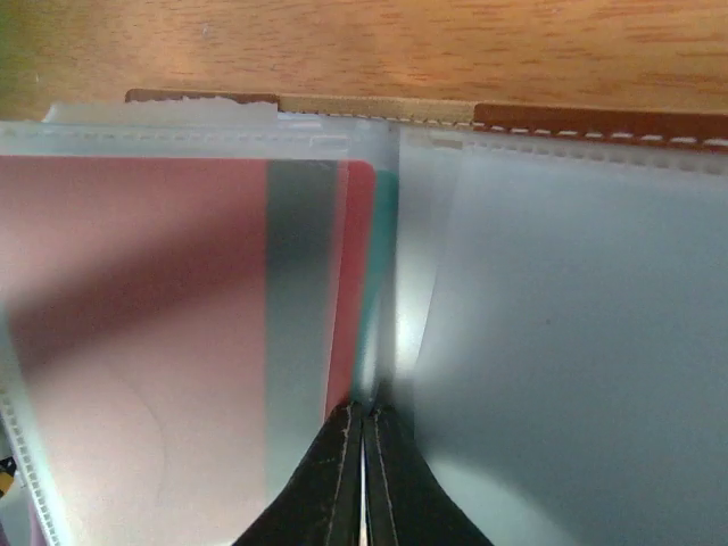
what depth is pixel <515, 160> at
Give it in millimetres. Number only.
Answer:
64
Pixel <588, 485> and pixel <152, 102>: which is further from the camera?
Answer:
pixel <152, 102>
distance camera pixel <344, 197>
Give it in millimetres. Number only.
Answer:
83
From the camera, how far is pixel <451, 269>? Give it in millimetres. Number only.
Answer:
74
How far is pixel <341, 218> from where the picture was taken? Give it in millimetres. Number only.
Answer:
84
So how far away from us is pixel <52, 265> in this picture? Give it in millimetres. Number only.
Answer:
83
